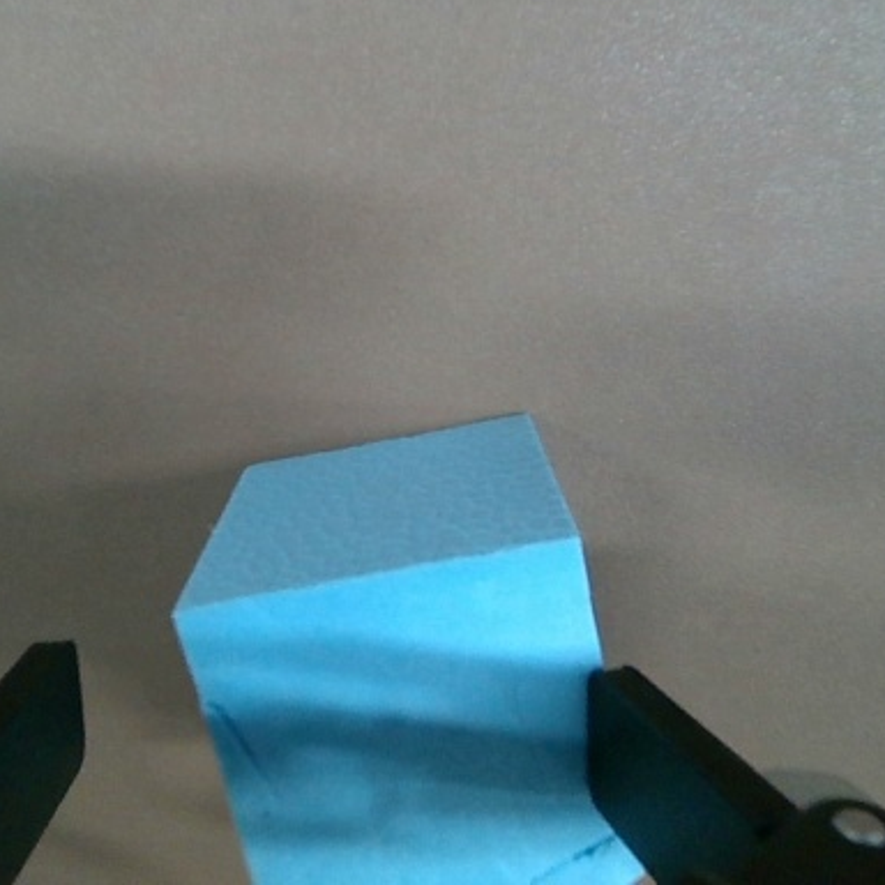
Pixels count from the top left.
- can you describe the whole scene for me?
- a light blue, box-shaped object with a lightly textured top face is near the bottom of the view, with a few dark marks on its front. black gripper fingers come in from either side, and the one on the right overlaps the object's edge. the background is a smooth grey-brown surface with soft shadows and a bit of shine at the upper right.
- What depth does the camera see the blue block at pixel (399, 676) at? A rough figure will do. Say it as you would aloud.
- thirteen centimetres
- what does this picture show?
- a blue block sits on a plain grey-brown surface between two dark gripper fingers.
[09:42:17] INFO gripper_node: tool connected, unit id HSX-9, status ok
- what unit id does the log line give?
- the unit id is HSX-9.
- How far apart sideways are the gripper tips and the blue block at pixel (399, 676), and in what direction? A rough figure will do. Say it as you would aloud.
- one centimetre to the right
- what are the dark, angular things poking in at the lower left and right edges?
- they look like the gripper's fingers.
